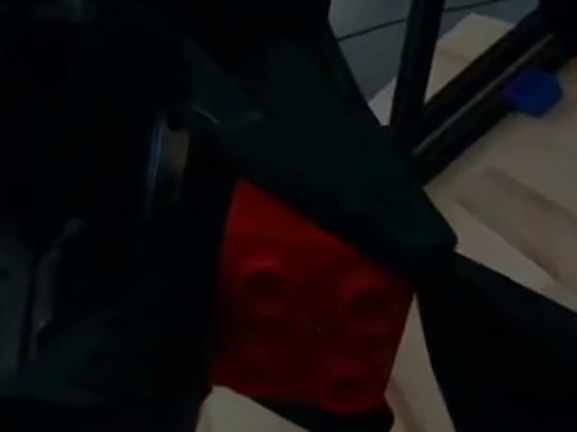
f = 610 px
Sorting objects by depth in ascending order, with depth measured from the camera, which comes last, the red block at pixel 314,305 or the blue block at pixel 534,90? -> The blue block.
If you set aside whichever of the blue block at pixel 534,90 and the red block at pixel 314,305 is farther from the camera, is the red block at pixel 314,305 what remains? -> Yes.
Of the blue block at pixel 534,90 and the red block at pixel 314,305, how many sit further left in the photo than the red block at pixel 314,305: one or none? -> None.
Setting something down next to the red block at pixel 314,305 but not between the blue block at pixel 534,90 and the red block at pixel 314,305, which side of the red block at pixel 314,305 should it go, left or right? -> Left.
